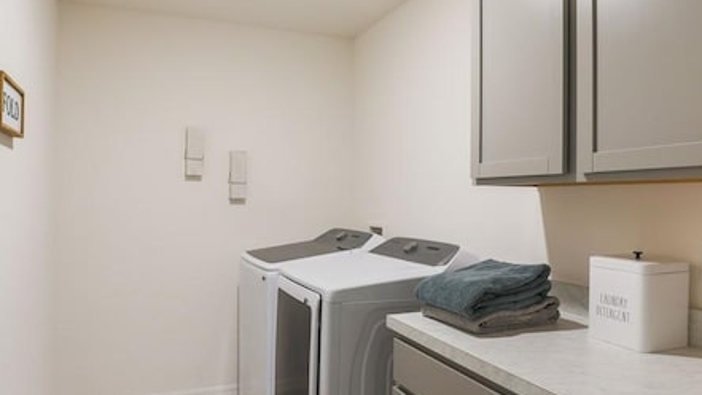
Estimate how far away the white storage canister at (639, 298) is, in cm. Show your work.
Edges: (588, 304), (689, 304)
Physical span ≈ 26.7 cm
Span in pixels = 689 - 588 = 101 px
Focal length ≈ 530 px
Distance from the camera = focal length · physical span / span in pixels = 530 · 26.7 / 101 = 140.1 cm
